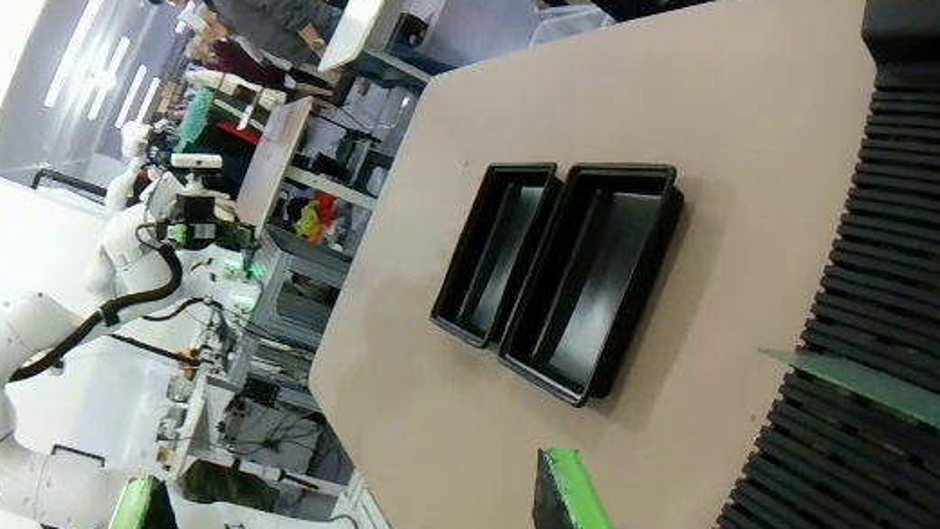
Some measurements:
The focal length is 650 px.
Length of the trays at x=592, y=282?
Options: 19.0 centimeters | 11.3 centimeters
19.0 centimeters
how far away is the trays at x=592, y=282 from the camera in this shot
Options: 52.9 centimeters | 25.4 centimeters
52.9 centimeters
